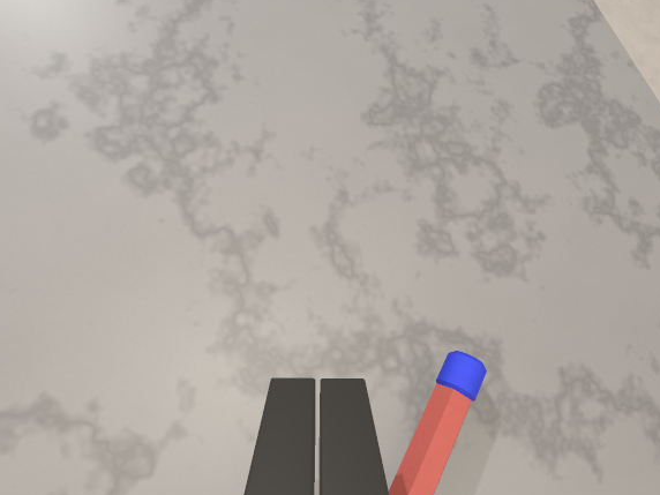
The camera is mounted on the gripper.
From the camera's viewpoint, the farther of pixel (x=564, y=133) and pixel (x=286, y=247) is pixel (x=564, y=133).
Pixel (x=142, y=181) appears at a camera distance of 109 millimetres.
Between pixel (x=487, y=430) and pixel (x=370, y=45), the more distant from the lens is pixel (x=370, y=45).
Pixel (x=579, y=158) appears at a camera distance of 143 millimetres.
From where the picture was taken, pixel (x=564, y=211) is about 136 millimetres away.
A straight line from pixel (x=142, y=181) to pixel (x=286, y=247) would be 40 millimetres long.
